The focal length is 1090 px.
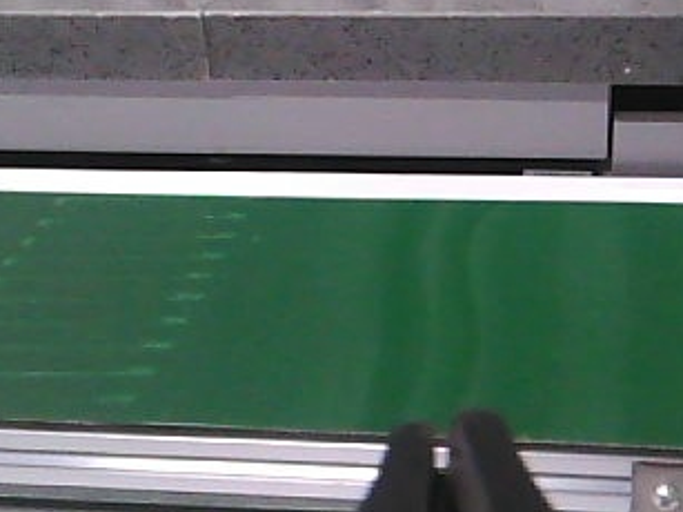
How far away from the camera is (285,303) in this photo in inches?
14.62

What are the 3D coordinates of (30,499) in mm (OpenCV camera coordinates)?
(-103, 81, 383)

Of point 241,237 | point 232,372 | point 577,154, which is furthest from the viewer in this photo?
point 577,154

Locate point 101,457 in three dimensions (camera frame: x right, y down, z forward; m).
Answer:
(-0.068, 0.058, 0.327)

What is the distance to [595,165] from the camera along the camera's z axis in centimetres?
59.5

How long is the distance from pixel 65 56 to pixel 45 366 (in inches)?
11.72

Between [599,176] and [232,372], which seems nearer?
[232,372]

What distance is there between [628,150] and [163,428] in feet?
1.16

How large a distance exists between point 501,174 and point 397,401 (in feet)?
1.03

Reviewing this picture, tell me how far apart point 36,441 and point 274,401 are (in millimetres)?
68

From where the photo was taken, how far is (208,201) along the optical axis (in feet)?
1.46

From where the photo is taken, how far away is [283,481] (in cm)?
31.6

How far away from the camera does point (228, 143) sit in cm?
63.4

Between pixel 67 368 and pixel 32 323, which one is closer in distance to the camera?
pixel 67 368

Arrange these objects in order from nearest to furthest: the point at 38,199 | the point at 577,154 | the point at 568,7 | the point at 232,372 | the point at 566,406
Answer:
the point at 566,406 → the point at 232,372 → the point at 38,199 → the point at 568,7 → the point at 577,154

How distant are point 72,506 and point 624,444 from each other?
8.02 inches

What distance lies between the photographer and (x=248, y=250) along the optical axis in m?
0.41

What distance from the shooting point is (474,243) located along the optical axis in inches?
15.56

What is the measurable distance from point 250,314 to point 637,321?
0.416 feet

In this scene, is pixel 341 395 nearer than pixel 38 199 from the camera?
Yes

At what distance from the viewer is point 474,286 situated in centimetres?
36.9

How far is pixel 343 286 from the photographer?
1.240ft

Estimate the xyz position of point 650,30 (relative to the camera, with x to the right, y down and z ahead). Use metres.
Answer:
(0.157, -0.115, 0.537)
